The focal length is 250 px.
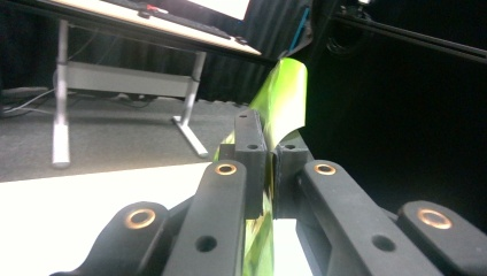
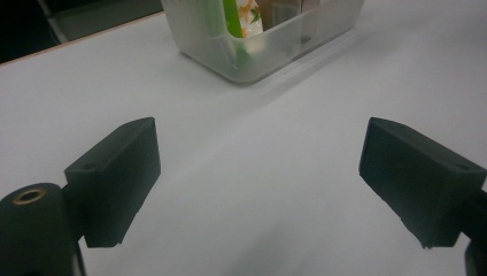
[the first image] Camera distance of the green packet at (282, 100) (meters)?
0.1 m
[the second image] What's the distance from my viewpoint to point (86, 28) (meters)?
1.4 m
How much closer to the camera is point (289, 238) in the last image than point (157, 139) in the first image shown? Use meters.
1.5 m
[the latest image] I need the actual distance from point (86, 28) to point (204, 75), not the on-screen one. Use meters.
1.6 m
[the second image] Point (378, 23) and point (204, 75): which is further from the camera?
Point (378, 23)
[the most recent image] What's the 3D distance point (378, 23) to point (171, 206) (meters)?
0.4 m
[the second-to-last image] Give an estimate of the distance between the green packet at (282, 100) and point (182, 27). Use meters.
1.2 m
